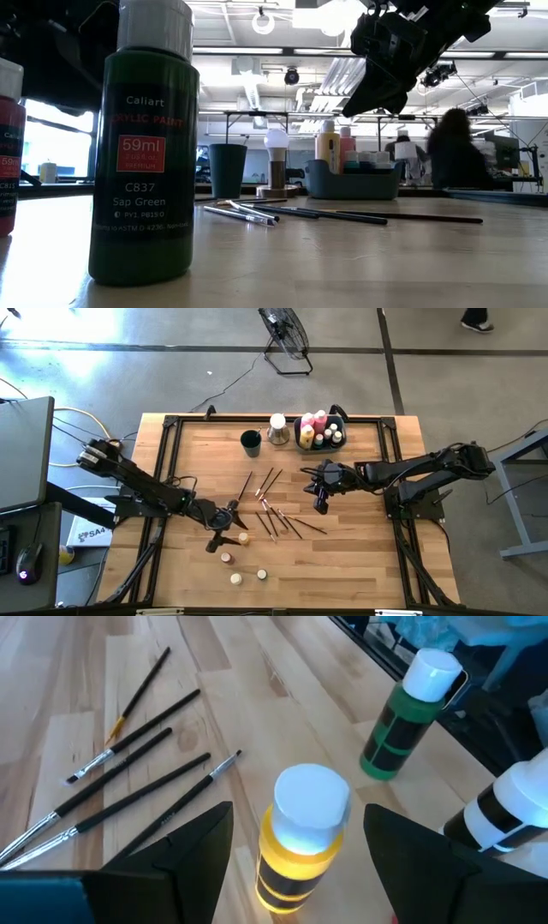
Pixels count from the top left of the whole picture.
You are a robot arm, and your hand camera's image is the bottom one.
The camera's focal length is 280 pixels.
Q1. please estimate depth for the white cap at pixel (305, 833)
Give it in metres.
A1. 0.090 m

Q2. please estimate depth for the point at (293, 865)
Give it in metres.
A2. 0.103 m

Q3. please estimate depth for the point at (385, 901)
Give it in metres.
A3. 0.169 m

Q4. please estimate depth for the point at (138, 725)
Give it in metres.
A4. 0.244 m

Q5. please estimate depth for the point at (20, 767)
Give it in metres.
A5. 0.205 m

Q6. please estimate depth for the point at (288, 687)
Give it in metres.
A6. 0.302 m

